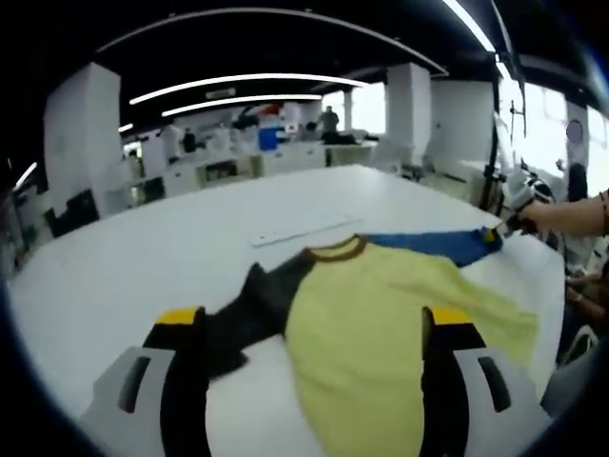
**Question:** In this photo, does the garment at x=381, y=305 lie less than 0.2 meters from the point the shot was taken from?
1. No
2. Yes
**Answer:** 1

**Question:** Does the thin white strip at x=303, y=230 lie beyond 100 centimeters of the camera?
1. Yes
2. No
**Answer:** 2

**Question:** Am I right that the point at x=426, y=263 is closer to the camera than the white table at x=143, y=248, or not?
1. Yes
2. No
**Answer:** 1

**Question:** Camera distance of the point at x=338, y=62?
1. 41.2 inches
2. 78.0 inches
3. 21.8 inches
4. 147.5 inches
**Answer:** 4

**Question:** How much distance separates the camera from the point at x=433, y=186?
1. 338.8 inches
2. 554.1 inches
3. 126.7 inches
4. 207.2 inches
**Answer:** 3

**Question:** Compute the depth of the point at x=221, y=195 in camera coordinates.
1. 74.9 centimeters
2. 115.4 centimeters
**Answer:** 1

